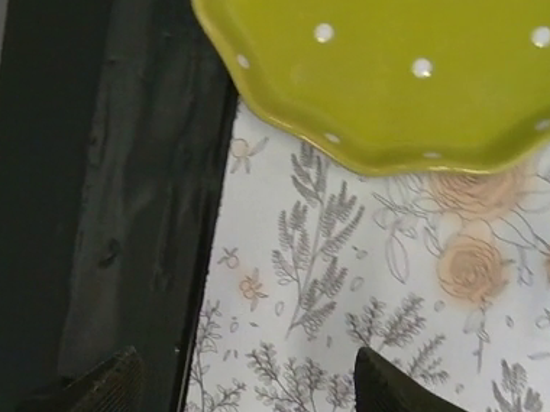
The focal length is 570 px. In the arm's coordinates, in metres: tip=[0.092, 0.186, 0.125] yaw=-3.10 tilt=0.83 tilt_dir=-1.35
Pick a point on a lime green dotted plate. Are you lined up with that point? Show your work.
Lime green dotted plate: at (410, 52)
Going straight down, the gripper lands at: (298, 313)
Error right in the image ≈ 0.049 m
Error up in the image ≈ 0.110 m
Image right, in the arm's axes = (cos(yaw), sin(yaw)) = (cos(-3.10), sin(-3.10)) = (-0.999, -0.042)
Image up, in the arm's axes = (-sin(yaw), cos(yaw)) = (0.042, -0.999)
Move = error right * image right + error up * image up = 0.049 * (-0.999, -0.042) + 0.110 * (0.042, -0.999) = (-0.044, -0.112) m
New position = tip + move = (0.092, 0.186) + (-0.044, -0.112) = (0.048, 0.074) m
Distance to move = sqrt((-0.044)^2 + (-0.112)^2) = 0.120 m
Lined up (within 0.02 m)? 0.120 >= 0.02, so no
